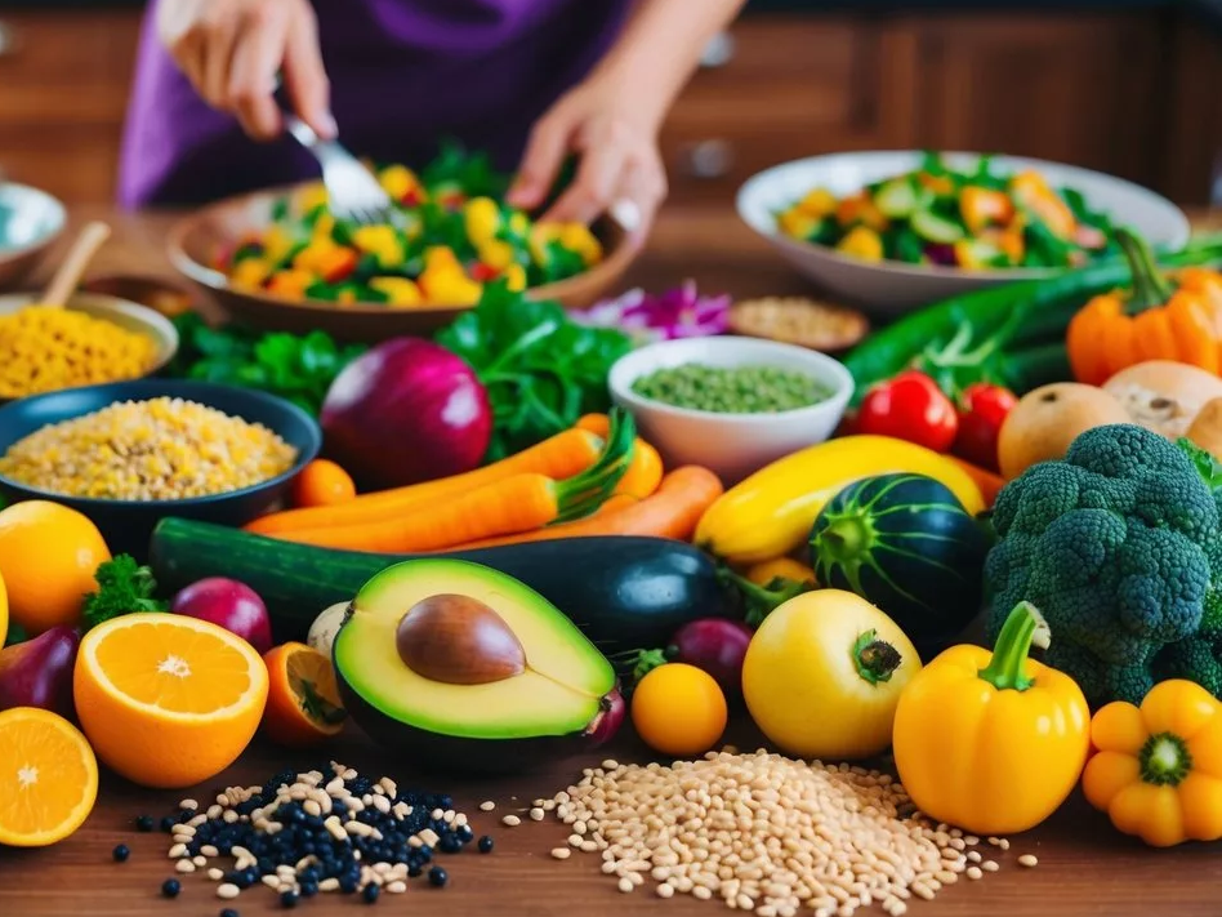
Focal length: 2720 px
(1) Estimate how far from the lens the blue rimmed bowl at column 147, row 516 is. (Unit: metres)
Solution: 1.2
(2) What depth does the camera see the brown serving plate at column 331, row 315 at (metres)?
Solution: 1.4
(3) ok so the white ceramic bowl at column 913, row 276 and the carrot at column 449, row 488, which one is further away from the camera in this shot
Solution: white ceramic bowl
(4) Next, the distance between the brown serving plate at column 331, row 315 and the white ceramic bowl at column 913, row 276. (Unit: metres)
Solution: 0.3
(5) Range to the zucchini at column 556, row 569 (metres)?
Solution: 1.2
